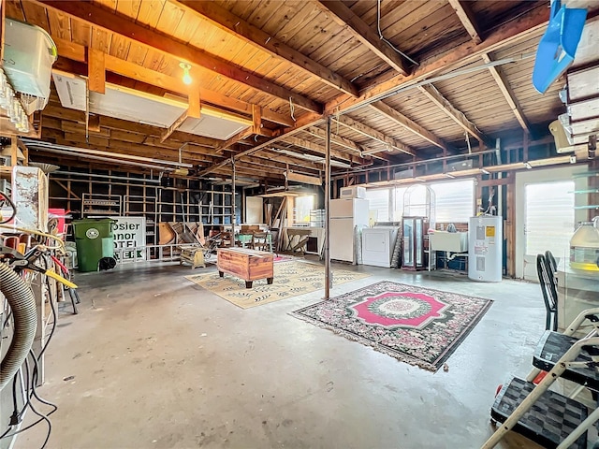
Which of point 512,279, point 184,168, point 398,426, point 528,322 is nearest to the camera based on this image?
point 398,426

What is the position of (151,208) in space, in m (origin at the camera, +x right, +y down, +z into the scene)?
(-5.08, -0.56, 8.75)

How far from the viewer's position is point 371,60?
2842 mm

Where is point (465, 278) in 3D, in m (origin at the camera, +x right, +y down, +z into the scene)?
(3.58, 1.16, 5.50)

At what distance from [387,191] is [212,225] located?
21.3ft

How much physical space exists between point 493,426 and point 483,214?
195 inches

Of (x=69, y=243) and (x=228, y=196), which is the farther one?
(x=228, y=196)

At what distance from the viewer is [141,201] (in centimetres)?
848

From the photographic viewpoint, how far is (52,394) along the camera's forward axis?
1.80m

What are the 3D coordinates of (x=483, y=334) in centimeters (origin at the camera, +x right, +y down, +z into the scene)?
(197, 118, 273)

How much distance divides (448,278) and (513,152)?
3.02 m

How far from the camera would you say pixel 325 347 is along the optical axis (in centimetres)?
247

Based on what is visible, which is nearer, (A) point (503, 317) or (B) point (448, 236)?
(A) point (503, 317)

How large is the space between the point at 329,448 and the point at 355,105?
3.51 metres

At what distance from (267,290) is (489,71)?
4292 millimetres

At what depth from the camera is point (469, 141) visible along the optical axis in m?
5.62

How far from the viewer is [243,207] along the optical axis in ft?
36.3

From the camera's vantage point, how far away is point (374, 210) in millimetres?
7887

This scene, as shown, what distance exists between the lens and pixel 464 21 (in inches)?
82.6

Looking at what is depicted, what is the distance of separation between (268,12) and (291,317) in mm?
3149

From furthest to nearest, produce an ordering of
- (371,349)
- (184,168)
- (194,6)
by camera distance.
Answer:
(184,168) > (371,349) > (194,6)

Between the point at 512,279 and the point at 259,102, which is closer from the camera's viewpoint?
the point at 259,102

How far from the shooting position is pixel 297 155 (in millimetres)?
6070
